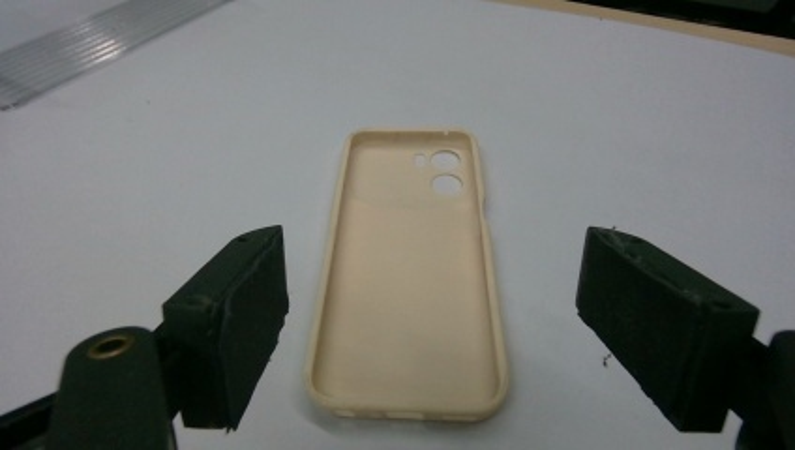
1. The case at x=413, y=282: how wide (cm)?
8.1
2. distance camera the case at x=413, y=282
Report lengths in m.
0.197
